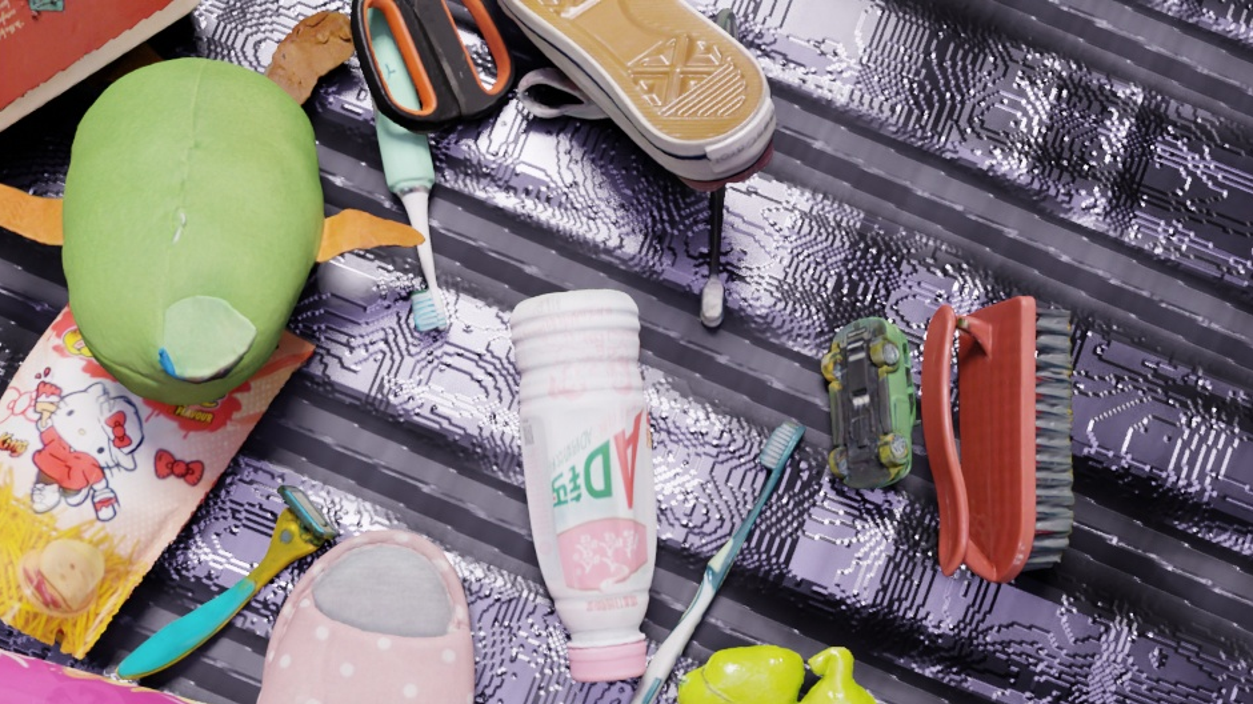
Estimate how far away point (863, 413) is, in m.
0.629
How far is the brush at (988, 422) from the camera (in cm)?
63.9
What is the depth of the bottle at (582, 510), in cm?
63.3
